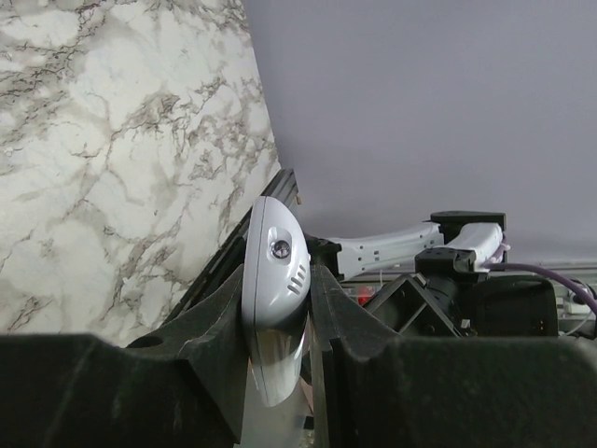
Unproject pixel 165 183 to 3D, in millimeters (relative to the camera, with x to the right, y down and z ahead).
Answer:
(-156, -52, 418)

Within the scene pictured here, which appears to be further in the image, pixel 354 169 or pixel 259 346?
pixel 354 169

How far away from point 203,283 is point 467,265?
1.058ft

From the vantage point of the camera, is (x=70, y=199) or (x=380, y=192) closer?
(x=70, y=199)

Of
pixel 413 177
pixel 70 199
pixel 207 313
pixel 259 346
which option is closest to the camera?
pixel 207 313

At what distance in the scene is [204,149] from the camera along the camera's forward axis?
50.5cm

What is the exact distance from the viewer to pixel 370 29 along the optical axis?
2.149 feet

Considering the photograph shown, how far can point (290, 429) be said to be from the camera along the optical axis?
0.73m

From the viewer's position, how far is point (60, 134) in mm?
293

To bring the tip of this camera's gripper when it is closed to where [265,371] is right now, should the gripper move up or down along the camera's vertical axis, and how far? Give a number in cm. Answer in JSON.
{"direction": "down", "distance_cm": 3.0}

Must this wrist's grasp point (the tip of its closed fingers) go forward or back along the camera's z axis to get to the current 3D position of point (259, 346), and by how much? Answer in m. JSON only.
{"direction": "back", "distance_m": 0.035}

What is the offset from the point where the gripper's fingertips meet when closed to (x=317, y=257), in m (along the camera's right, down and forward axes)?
(0.031, 0.023, 0.388)

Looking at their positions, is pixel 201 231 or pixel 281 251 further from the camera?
pixel 201 231

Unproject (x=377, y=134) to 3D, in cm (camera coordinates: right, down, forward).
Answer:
(15.7, -19.3, 75.2)

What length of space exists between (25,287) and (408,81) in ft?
2.19

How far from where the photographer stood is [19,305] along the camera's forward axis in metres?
0.26

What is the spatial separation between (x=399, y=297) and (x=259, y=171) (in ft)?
1.60

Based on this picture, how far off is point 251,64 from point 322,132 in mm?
196

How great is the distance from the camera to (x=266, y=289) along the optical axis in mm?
109

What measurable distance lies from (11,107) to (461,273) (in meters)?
0.41

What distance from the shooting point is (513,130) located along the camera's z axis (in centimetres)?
69.3

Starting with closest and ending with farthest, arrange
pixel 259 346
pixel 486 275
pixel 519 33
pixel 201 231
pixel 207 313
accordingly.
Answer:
pixel 207 313 → pixel 259 346 → pixel 486 275 → pixel 201 231 → pixel 519 33

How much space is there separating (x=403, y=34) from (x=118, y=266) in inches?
23.83

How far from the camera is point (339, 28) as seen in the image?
664mm

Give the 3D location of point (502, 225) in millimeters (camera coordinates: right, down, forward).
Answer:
(311, -5, 561)

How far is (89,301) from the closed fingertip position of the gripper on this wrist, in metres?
0.24

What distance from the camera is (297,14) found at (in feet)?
2.18
